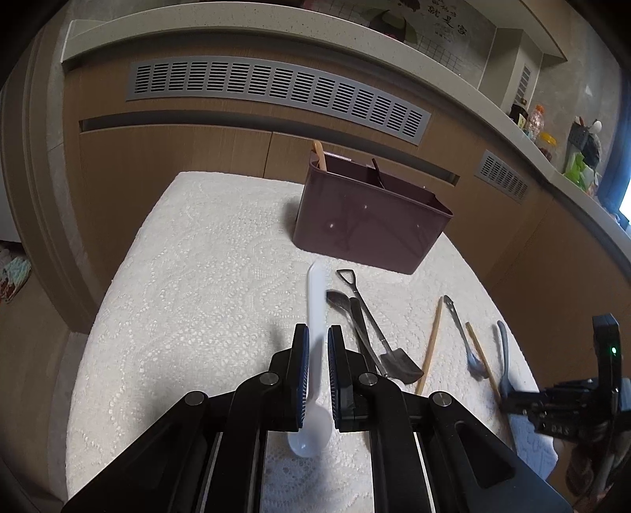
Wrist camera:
If I drew a straight line from the point at (140,321) to the wooden handle at (321,155), how long would it be?
About 26.8 centimeters
If I drew a straight line from the point at (118,251) to the point at (361,92), how long would it be?
About 66.9 centimeters
If I drew a straight line from the point at (382,389) to the point at (372,102), how long would it be?
About 45.6 centimeters
If I drew a straight line from the point at (486,212) to the point at (182,312), how long would it be?
About 75.7 centimeters
So which is further, the point at (361,92) or the wooden handle at (321,155)?
The point at (361,92)
Along the viewing direction, how far away is the point at (486,212)?
About 57.4 centimeters
depth from camera for the point at (372,102)
About 36.2 centimeters
